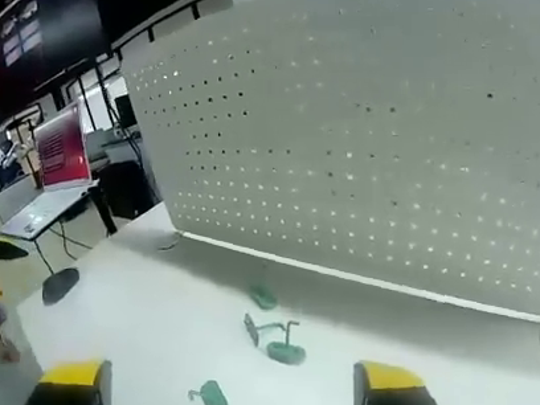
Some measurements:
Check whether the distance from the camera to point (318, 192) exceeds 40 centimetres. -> No
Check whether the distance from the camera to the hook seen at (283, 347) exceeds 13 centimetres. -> Yes
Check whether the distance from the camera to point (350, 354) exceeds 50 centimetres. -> No
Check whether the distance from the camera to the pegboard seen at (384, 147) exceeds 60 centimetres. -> No
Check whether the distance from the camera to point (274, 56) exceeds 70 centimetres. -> No
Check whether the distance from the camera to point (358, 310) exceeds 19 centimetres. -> Yes
